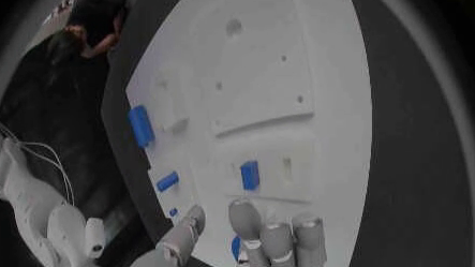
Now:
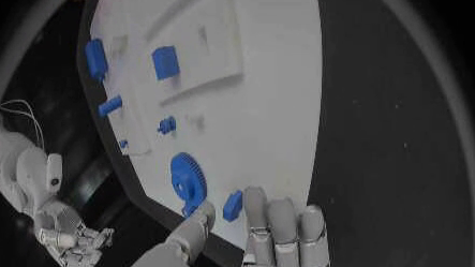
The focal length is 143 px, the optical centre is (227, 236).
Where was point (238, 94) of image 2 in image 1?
[306, 210]
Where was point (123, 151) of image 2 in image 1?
[171, 217]
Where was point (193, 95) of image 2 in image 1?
[266, 200]
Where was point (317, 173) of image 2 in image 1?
[353, 256]
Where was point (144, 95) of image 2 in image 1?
[206, 181]
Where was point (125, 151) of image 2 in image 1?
[174, 218]
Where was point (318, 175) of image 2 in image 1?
[353, 257]
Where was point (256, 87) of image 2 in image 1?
[321, 208]
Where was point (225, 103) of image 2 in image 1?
[295, 213]
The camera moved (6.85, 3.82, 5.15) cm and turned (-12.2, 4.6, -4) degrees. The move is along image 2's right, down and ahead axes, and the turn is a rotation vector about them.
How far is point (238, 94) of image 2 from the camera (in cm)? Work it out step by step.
In image 1: (306, 210)
Lens distortion: too large to triangulate
Depth by eye ~ 8.7 cm
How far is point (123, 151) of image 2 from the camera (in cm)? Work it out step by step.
In image 1: (171, 217)
Lens distortion: too large to triangulate
Depth by eye ~ 25.7 cm
